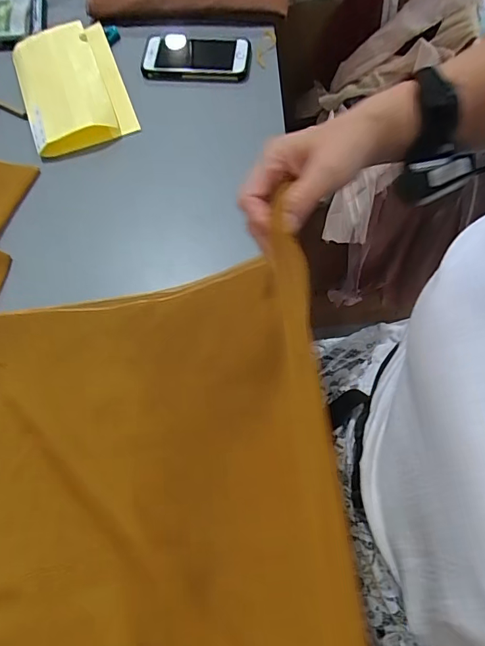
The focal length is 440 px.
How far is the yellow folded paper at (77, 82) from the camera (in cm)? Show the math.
Opposite edges: (51, 27), (92, 148)
True span ≈ 16.1 cm
Apparent span = √((92 - 51)² + (148 - 27)²) = 128 px
Depth = focal length · true span / apparent span = 440 · 16.1 / 128 = 55.3 cm
